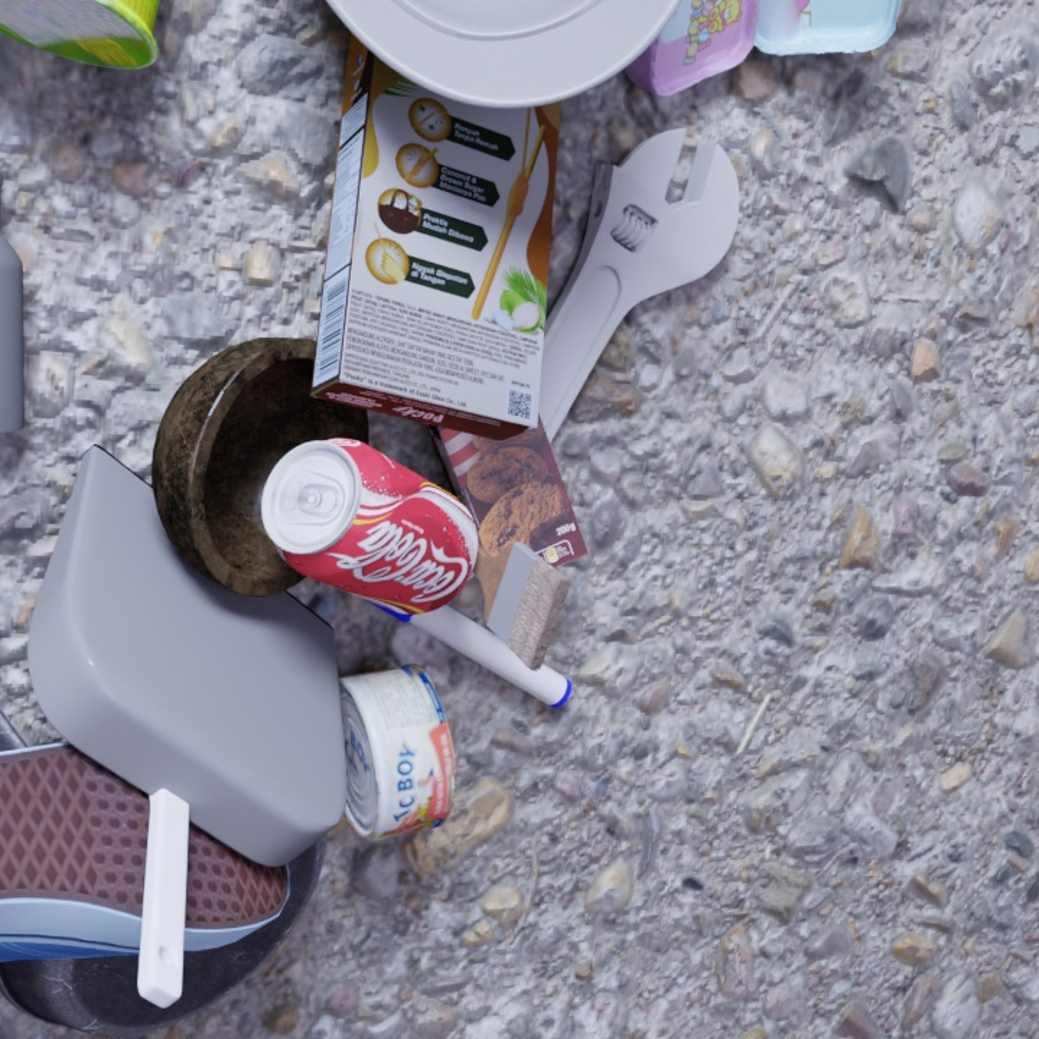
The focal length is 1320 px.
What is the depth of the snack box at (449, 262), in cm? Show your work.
Endpoints: (354, 39), (515, 434)
Actual size ~ 19.9 cm
Apparent size = sqrt((515 - 354)**2 + (434 - 39)**2) = 427 px
Depth = focal length * actual size / apparent size = 1320 * 19.9 / 427 = 61.5 cm
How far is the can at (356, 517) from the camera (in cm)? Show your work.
Endpoints: (271, 469), (466, 584)
Actual size ~ 10.4 cm
Apparent size = sqrt((466 - 271)**2 + (584 - 469)**2) = 226 px
Depth = focal length * actual size / apparent size = 1320 * 10.4 / 226 = 60.7 cm
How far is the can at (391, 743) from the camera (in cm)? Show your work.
Endpoints: (397, 667), (404, 835)
Actual size ~ 8.7 cm
Apparent size = sqrt((404 - 397)**2 + (835 - 667)**2) = 168 px
Depth = focal length * actual size / apparent size = 1320 * 8.7 / 168 = 68.4 cm
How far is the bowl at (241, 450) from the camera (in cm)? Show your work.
Endpoints: (311, 339), (203, 574)
Actual size ~ 12.2 cm
Apparent size = sqrt((311 - 203)**2 + (574 - 339)**2) = 259 px
Depth = focal length * actual size / apparent size = 1320 * 12.2 / 259 = 62.2 cm
